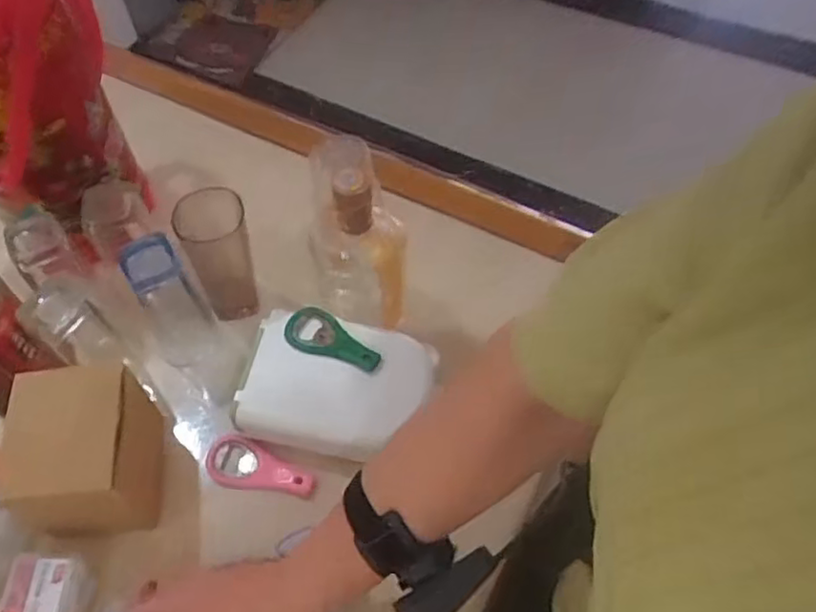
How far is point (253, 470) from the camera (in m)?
0.573
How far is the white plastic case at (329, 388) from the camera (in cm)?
59.0
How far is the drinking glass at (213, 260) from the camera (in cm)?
63.0
